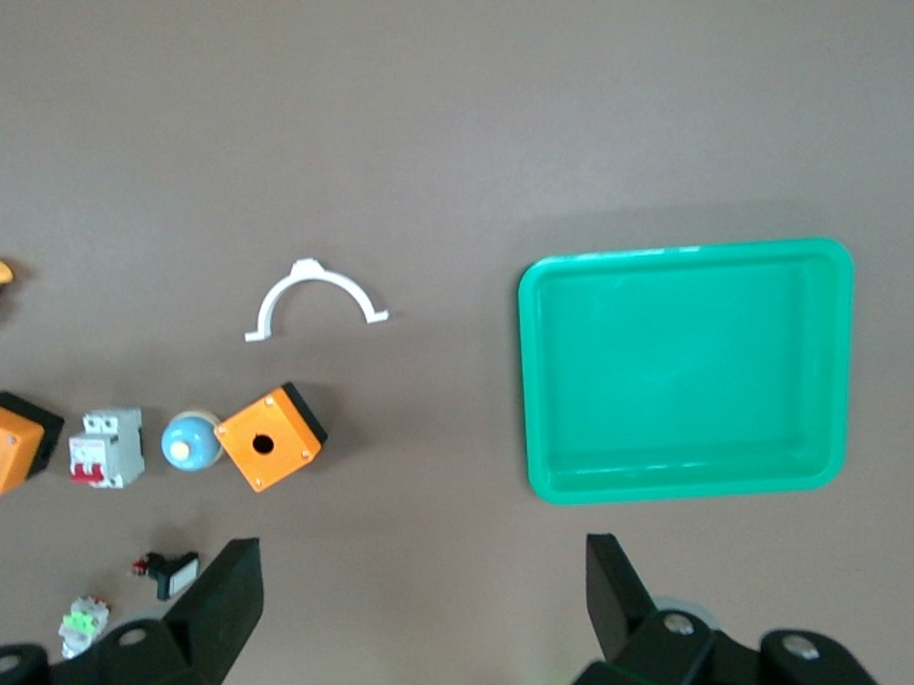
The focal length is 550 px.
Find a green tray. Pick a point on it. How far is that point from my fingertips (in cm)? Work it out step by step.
Where the fingertips would meet: pixel (424, 545), depth ~ 16.4 cm
Green tray: pixel (687, 370), depth ~ 58.7 cm
Forward = object depth - fingertip depth = 58.7 - 16.4 = 42.3 cm
Right of the fingertips ~ 25.3 cm
Down from the fingertips ~ -3.2 cm
Straight-line distance = sqrt(forward**2 + right**2 + down**2) = sqrt(42.3**2 + 25.3**2 + (-3.2)**2) = 49.4 cm
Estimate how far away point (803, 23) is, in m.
0.53
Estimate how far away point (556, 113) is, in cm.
54.6
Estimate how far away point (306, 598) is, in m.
0.65
